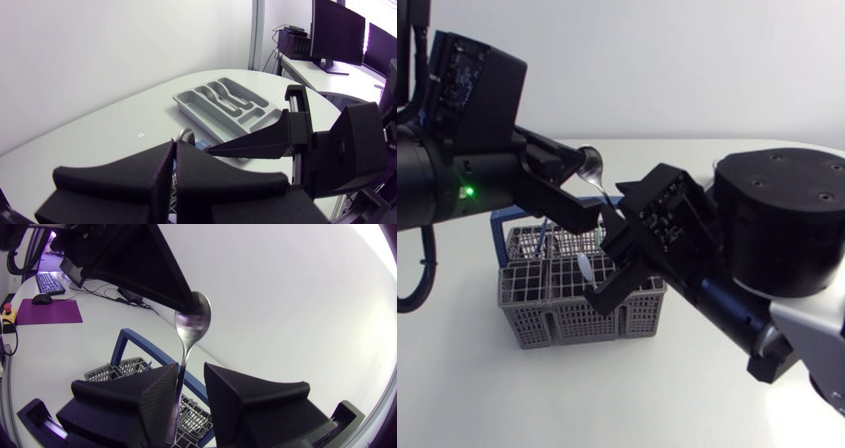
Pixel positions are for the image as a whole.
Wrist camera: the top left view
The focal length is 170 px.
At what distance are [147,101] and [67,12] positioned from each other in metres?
0.499

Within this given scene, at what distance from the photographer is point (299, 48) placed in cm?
111.4

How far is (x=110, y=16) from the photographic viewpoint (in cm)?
52.4

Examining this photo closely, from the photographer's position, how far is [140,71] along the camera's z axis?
28.92 inches

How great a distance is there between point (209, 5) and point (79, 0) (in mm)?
678

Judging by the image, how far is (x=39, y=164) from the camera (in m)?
0.379

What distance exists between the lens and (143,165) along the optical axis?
5.9 centimetres

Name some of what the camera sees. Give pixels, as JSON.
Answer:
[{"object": "grey drawer organizer", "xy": [190, 106]}]

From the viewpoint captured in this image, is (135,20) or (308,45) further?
(308,45)

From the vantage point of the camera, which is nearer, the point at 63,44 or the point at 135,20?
the point at 63,44

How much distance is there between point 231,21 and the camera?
1.015m

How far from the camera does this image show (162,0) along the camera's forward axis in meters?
0.638

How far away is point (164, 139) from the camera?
53.0 cm

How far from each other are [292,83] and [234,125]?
55.7 cm

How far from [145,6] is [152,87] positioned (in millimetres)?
394

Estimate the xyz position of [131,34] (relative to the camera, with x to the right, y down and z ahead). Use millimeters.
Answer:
(-276, -321, 623)

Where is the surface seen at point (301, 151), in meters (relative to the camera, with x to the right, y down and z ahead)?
(0.086, 0.033, 0.121)

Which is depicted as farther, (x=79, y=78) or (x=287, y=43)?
(x=287, y=43)
